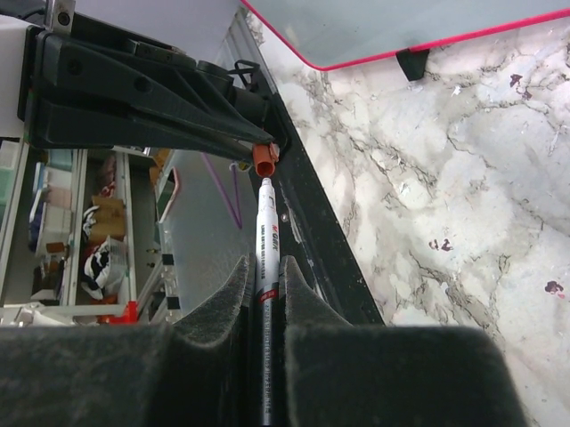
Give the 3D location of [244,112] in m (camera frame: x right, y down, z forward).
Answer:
(-0.064, -0.152, 0.513)

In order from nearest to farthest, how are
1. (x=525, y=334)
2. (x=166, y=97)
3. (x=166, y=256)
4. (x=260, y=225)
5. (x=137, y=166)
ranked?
(x=260, y=225) < (x=166, y=97) < (x=525, y=334) < (x=166, y=256) < (x=137, y=166)

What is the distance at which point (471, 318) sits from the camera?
0.265m

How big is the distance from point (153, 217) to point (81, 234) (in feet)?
1.681

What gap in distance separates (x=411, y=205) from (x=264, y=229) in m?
0.209

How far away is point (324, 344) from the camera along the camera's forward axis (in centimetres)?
3.3

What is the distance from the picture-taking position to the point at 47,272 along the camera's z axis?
6.799ft

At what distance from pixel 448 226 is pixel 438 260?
3.0cm

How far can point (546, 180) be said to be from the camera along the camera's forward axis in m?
0.235

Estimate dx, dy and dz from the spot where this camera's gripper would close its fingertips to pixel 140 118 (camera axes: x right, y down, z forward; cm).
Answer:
(-7.7, -7.4, 4.7)

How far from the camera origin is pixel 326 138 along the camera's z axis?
0.430m

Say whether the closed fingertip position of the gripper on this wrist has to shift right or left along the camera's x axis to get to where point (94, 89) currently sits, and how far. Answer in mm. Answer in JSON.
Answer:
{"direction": "left", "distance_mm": 93}

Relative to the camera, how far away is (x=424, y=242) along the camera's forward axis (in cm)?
30.6

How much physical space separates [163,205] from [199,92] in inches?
30.13

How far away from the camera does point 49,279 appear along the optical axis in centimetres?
206.2

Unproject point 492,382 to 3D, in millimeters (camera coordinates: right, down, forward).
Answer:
(19, 15, 32)

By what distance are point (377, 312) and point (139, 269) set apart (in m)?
2.158

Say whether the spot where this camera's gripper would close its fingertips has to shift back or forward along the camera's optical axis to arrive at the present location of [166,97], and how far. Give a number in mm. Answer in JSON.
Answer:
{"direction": "forward", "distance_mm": 48}

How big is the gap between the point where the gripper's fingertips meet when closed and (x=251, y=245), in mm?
403

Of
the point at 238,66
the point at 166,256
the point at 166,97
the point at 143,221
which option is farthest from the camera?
the point at 143,221

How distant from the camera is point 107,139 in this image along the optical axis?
0.193 m

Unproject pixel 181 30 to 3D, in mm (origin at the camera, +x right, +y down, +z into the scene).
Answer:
(-214, -372, 694)

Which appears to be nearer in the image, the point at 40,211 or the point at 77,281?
the point at 77,281

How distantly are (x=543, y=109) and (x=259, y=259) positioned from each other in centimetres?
23.5

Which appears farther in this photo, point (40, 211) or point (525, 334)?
point (40, 211)

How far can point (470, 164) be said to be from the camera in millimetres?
279

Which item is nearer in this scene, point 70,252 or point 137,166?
point 70,252
